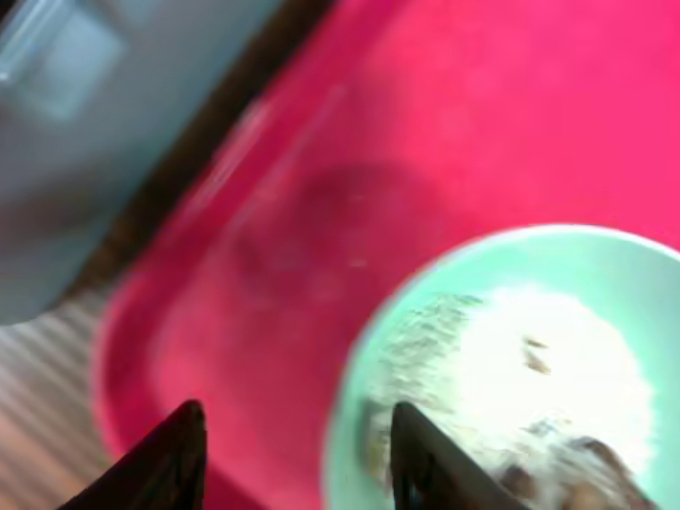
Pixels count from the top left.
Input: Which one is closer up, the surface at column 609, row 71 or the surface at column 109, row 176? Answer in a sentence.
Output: The surface at column 109, row 176 is the nearer one.
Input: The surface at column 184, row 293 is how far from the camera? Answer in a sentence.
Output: The surface at column 184, row 293 sits about 155 millimeters away.
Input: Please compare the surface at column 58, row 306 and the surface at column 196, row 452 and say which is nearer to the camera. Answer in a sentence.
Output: Pretty sure it's the surface at column 196, row 452.
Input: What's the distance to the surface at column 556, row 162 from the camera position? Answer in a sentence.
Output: It's 170 millimeters away.
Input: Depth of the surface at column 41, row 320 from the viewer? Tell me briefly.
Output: Close to 151 millimeters.
